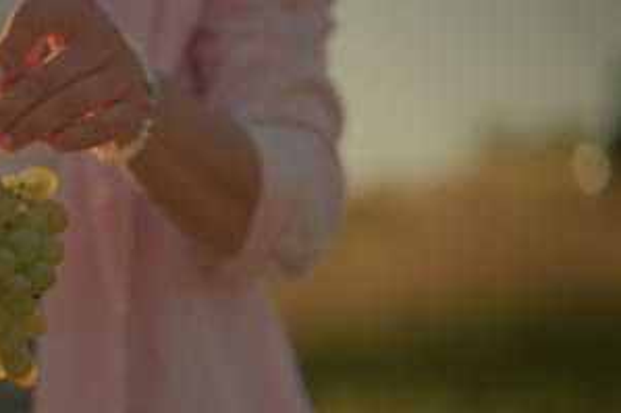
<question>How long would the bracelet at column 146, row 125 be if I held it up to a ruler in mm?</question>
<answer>71</answer>
